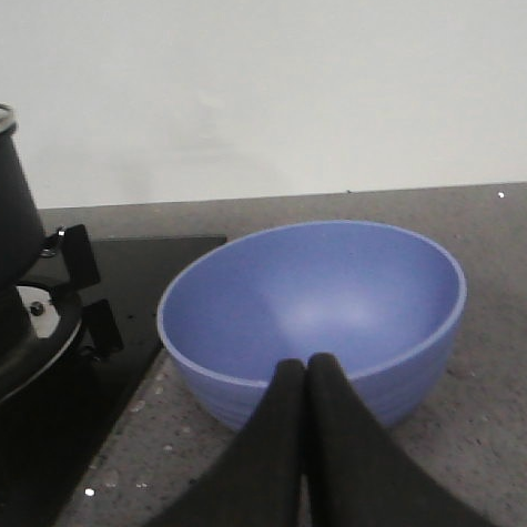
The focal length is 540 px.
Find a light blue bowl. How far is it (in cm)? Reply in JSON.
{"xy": [367, 293], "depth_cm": 33.2}
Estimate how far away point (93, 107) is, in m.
0.57
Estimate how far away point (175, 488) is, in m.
0.26
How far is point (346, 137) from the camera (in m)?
0.56
